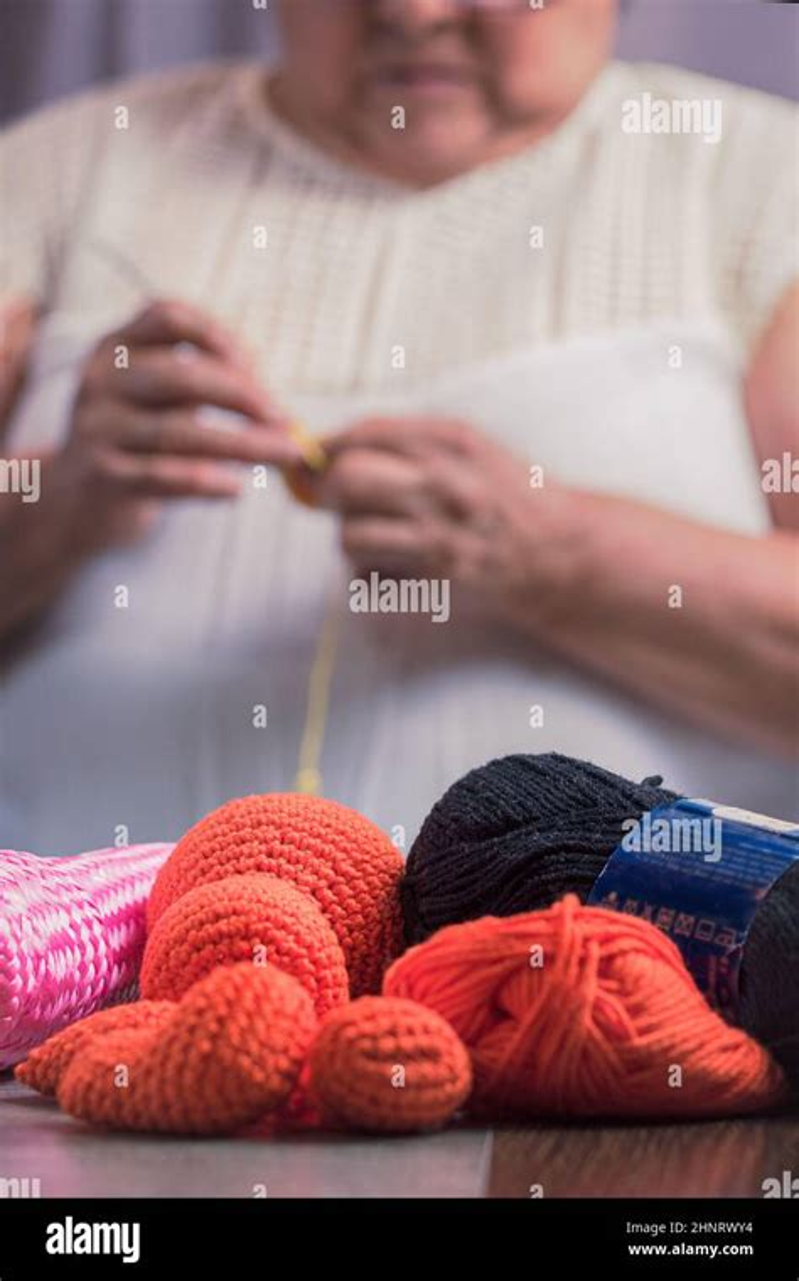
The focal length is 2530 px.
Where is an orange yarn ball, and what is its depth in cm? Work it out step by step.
Position in the image: (584, 1017)
Endpoints: (402, 959), (782, 1088)
Size in the image = √((782 − 402)² + (1088 − 959)²) = 401 px
Physical size ≈ 12.2 cm
Distance from the camera = focal length × physical size / size in the image = 2530 × 12.2 / 401 = 77.0 cm
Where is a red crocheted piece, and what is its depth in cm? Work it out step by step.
Position in the image: (196, 1057)
Endpoints: (64, 1108), (311, 1013)
Size in the image = √((311 − 64)² + (1108 − 1013)²) = 265 px
Physical size ≈ 7.9 cm
Distance from the camera = focal length × physical size / size in the image = 2530 × 7.9 / 265 = 75.4 cm
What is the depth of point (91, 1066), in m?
0.77
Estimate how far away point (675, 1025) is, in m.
0.77
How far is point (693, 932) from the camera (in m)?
0.80
